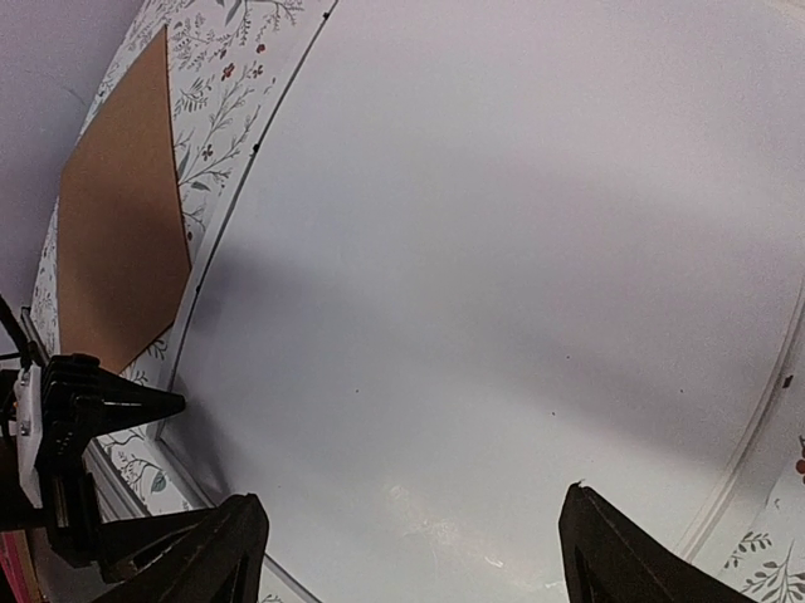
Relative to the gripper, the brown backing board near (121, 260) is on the left.
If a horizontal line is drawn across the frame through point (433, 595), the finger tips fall above it.
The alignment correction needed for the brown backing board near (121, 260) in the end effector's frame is 27cm left and 3cm down.
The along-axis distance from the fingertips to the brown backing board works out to 27cm.
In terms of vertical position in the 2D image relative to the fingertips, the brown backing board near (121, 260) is further up.
